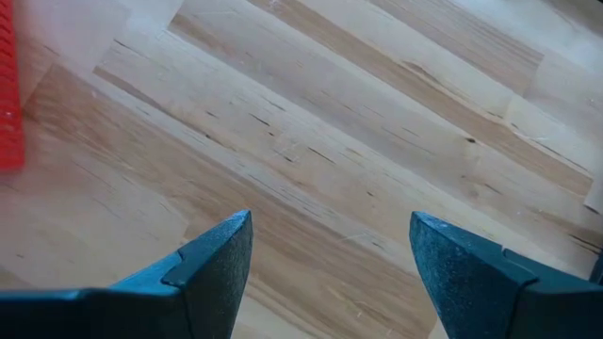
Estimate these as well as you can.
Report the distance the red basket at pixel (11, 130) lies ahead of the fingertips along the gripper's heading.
68 millimeters
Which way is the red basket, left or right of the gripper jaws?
Left
